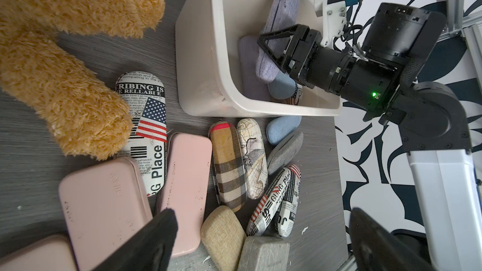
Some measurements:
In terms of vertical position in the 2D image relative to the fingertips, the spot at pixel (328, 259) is further down.
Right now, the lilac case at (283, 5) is 12 inches from the gripper tips.
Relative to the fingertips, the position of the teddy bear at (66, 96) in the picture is higher.
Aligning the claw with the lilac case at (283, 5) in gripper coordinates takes 2 inches to the right and 4 inches up.
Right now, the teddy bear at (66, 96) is 8 inches from the gripper tips.
